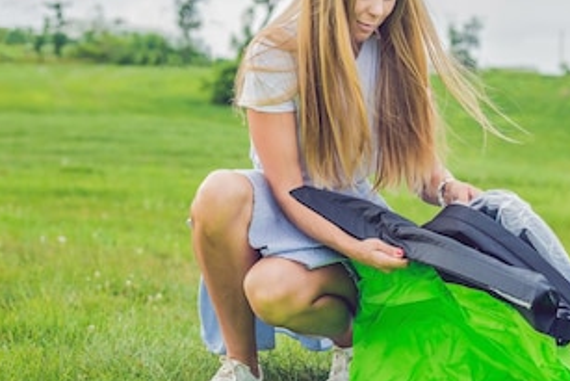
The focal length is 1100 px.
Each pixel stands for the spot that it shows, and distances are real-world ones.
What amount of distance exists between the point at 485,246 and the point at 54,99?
85.8 feet

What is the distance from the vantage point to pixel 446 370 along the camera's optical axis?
3228 millimetres

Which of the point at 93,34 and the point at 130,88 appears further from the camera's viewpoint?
the point at 93,34

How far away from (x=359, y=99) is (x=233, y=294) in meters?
0.74

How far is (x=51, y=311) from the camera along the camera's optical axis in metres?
4.52

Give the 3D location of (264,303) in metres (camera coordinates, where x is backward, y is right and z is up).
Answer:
(-3.28, -0.06, -0.33)

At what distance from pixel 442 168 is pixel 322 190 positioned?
546 millimetres

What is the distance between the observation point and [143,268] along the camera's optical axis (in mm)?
5824

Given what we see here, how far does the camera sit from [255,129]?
3.40m

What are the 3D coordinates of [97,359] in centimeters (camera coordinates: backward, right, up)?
(-383, -64, -58)

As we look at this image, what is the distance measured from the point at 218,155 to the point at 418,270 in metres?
12.8

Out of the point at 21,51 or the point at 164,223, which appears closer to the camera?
the point at 164,223

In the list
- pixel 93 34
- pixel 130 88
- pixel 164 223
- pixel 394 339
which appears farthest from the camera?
pixel 93 34

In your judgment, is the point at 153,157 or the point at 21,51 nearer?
the point at 153,157

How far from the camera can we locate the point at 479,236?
9.89 feet

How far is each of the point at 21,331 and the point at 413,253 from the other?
6.04 ft

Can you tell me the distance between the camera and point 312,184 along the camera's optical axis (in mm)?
3424

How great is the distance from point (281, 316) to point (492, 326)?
64cm

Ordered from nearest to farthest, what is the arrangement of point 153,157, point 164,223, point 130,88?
point 164,223 < point 153,157 < point 130,88

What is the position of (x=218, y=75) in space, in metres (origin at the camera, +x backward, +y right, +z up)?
(-30.62, -1.83, 3.18)

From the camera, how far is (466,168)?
15698 millimetres

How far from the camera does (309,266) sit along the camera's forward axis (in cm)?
327

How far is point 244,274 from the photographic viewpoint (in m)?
3.44
